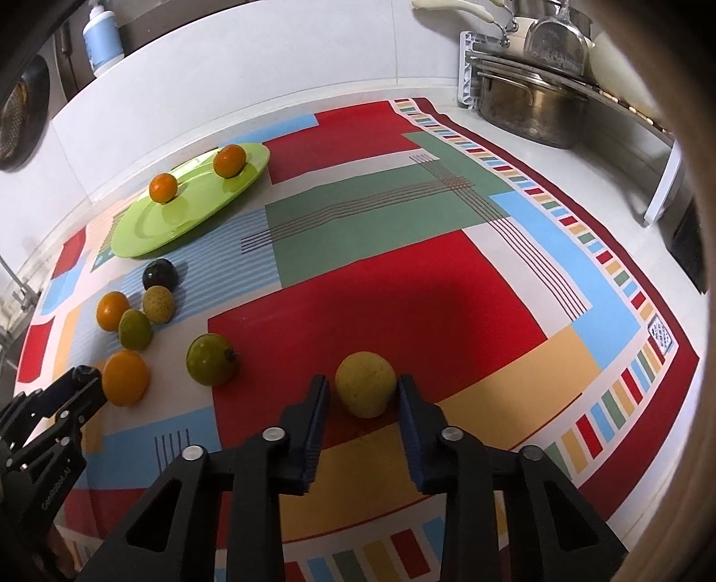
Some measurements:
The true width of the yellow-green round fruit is 1.0 inches.
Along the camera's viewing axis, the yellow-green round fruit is 4.1 inches out.
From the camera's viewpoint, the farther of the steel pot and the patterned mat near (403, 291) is the steel pot.
